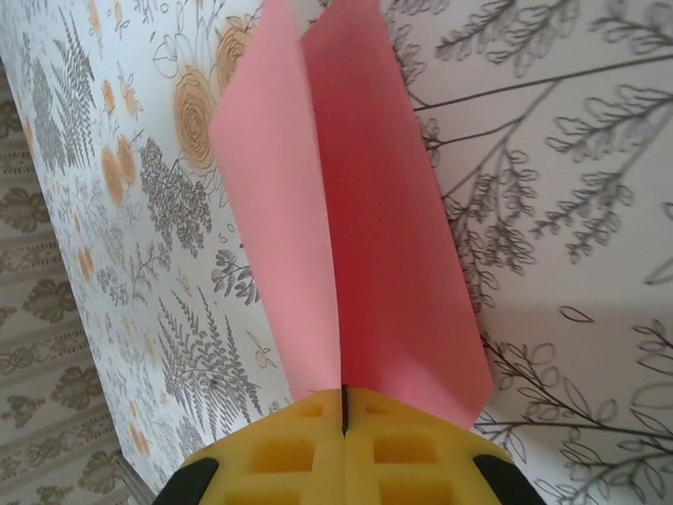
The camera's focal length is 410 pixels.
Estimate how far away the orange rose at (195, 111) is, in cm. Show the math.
Actual span ≈ 4.1 cm
Edges: (195, 68), (195, 167)
Span in pixels = 167 − 68 = 99 px
Depth = focal length × actual span / span in pixels = 410 × 4.1 / 99 = 17.0 cm
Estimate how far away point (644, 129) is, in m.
0.06
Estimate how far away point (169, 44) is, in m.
0.17
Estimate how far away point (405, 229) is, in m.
0.10
